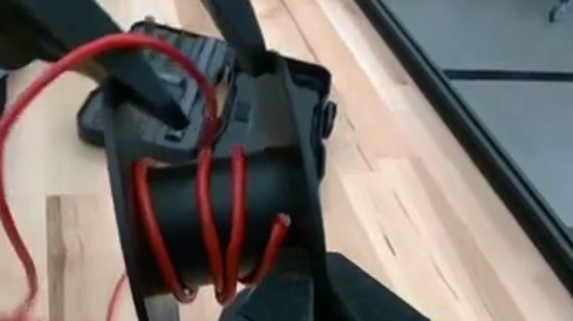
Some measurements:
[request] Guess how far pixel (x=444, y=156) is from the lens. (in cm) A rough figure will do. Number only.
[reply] 49
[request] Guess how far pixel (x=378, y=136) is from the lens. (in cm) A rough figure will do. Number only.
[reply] 48
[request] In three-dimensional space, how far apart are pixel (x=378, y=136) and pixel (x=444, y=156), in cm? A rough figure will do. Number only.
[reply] 6
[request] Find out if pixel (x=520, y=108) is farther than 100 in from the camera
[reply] no
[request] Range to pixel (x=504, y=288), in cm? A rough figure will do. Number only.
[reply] 39
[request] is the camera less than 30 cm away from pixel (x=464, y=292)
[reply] no
